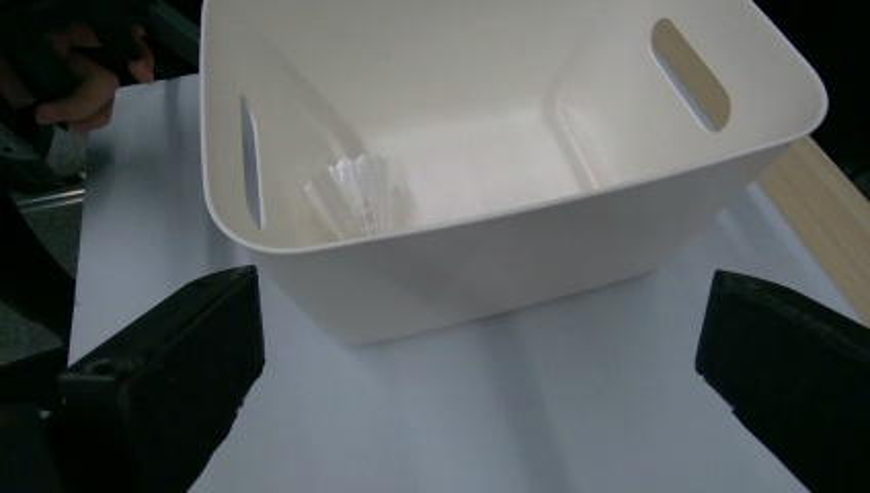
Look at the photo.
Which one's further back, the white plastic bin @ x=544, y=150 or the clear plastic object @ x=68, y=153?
The clear plastic object is farther.
